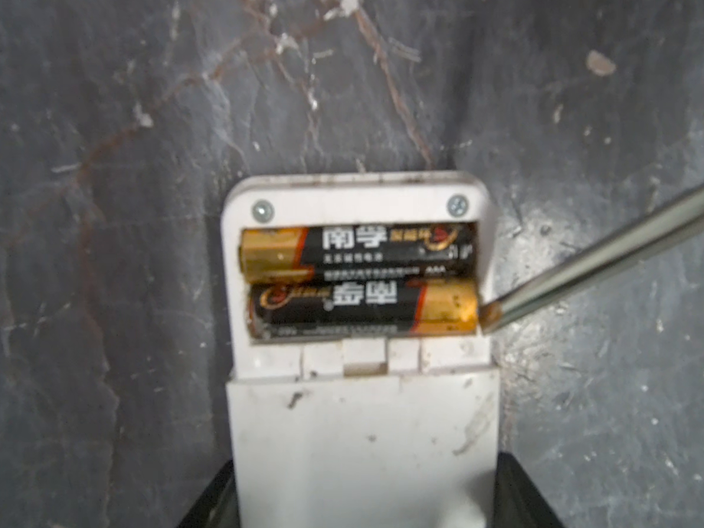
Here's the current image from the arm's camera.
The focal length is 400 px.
<question>Estimate the camera's range to the battery @ column 364, row 306. Measure in centimetres.</question>
<answer>7.7</answer>
<question>Could you work out the distance between point column 496, row 171 and point column 152, row 279 (centimetres)?</question>
<answer>8.0</answer>
<question>Tell me the distance from the camera to point column 253, row 467. Measure in centimetres.</question>
<answer>8.1</answer>
<question>Distance from the remote @ column 361, row 404 to the battery @ column 364, row 306 (centimetres)?</question>
<answer>1.8</answer>
<question>please estimate depth for the remote @ column 361, row 404
Measure in centimetres.</question>
<answer>7.8</answer>
<question>Point column 631, row 462 — depth (centimetres)?</question>
<answer>10.1</answer>
